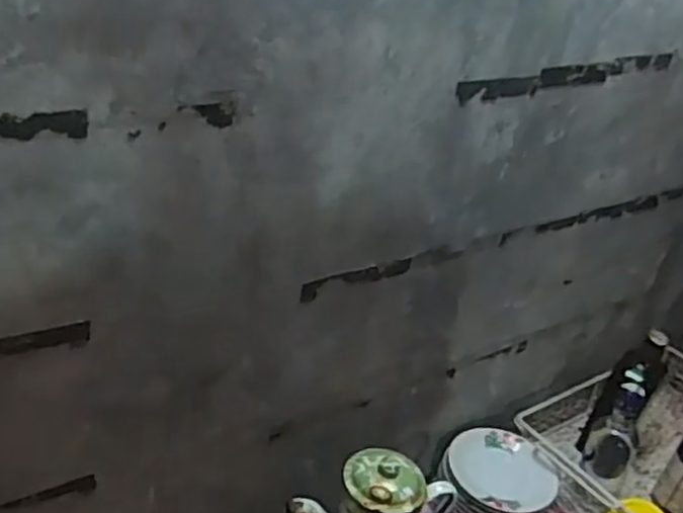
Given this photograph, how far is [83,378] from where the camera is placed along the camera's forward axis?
2.073 feet

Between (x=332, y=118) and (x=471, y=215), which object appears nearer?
(x=332, y=118)

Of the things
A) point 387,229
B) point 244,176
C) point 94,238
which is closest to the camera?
point 94,238

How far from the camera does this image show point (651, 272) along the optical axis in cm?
120.5

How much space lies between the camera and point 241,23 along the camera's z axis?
1.828 feet

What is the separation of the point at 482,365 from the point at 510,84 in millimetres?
431

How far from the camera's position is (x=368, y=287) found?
31.65 inches

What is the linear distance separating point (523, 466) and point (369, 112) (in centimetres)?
60.4

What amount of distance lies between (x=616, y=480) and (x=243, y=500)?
0.57 m

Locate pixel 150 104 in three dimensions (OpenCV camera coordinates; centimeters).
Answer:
(-14.7, -11.6, 54.4)

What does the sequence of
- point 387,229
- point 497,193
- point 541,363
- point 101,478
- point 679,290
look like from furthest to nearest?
point 679,290
point 541,363
point 497,193
point 387,229
point 101,478

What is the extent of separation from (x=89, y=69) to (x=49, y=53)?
31mm

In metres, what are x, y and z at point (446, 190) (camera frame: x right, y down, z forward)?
(0.116, -0.073, 0.803)

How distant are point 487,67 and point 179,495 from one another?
560mm

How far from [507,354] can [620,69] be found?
16.89 inches

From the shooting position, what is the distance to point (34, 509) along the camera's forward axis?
67.1cm

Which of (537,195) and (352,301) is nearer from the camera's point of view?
(352,301)

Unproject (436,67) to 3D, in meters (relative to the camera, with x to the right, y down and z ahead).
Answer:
(0.092, -0.183, 0.702)

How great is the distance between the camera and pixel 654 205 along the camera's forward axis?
3.628 ft

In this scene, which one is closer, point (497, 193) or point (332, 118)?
point (332, 118)

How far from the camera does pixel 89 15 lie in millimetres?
486

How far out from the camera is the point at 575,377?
1228mm

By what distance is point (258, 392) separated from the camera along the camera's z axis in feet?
2.54
